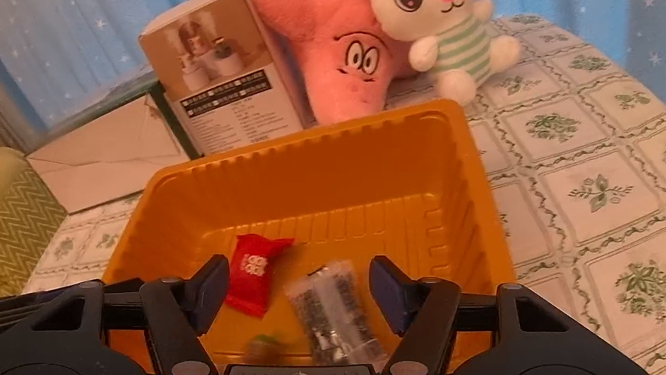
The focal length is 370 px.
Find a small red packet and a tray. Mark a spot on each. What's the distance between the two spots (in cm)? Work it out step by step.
Small red packet: pixel (249, 268), depth: about 26.2 cm
Tray: pixel (392, 183), depth: about 28.1 cm
Offset across the image: about 12.5 cm
Depth offset = 28.1 - 26.2 = 1.9 cm
Distance = sqrt(offset across the image^2 + depth offset^2) = sqrt(12.5^2 + 1.9^2) = 12.6 cm
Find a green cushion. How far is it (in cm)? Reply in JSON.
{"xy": [6, 241], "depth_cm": 87.2}
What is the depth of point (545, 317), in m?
0.068
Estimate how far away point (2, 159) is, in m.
1.035
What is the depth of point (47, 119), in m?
1.064
